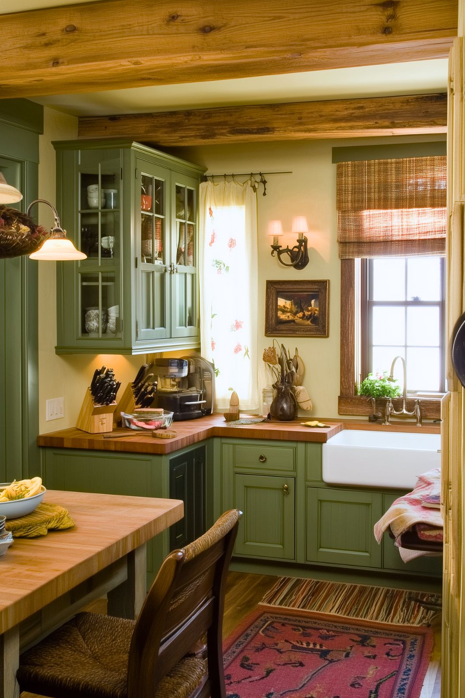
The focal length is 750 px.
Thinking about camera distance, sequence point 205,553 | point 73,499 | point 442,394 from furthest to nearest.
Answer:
point 442,394, point 73,499, point 205,553

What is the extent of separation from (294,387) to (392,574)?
132 centimetres

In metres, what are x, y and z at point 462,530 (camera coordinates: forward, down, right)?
(1.56, 0.38, 0.48)

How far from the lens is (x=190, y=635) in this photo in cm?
208

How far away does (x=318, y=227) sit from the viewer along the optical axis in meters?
4.93

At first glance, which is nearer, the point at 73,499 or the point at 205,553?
the point at 205,553

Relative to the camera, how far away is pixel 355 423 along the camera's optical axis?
15.6 feet

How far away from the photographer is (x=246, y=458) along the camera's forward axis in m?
4.50

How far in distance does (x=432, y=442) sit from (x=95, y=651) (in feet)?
9.25

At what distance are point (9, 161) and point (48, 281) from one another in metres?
0.68

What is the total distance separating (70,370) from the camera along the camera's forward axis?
4439mm

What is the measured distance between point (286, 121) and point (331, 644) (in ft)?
9.34

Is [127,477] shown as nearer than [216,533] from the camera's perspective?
No

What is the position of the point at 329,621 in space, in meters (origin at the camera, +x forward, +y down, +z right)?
(3.80, 1.39, 0.49)

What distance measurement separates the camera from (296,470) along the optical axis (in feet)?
14.4

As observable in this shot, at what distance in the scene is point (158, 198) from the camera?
4543 millimetres

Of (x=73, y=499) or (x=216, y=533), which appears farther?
(x=73, y=499)

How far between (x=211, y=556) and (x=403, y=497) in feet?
5.84

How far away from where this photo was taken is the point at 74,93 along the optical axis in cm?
346

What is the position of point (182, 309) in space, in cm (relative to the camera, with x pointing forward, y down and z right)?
(486, -25, -33)

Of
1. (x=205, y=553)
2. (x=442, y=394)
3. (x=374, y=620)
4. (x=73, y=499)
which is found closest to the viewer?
(x=205, y=553)

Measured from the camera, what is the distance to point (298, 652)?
3452 millimetres

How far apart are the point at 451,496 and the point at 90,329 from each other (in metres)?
2.72
